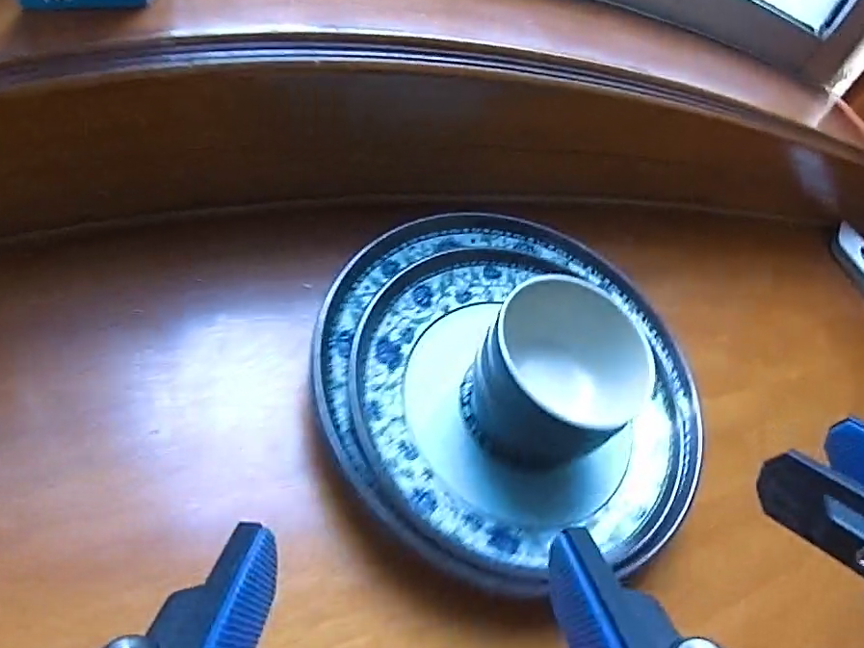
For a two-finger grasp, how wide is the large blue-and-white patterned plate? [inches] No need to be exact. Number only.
6
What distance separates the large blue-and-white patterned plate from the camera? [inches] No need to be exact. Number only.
9
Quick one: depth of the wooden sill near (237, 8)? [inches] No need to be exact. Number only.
7
